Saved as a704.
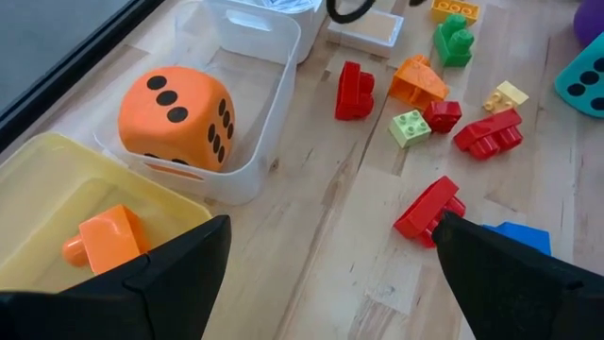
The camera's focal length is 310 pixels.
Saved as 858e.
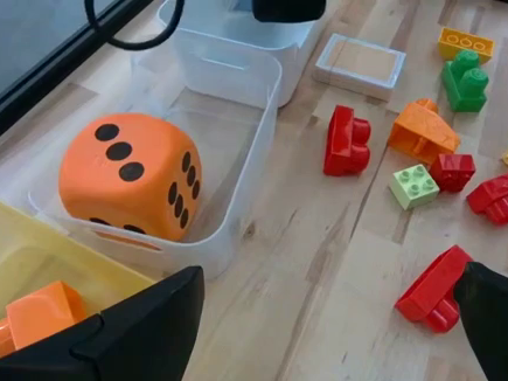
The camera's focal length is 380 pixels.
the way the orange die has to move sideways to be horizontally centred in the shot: right.
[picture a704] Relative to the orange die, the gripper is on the right.
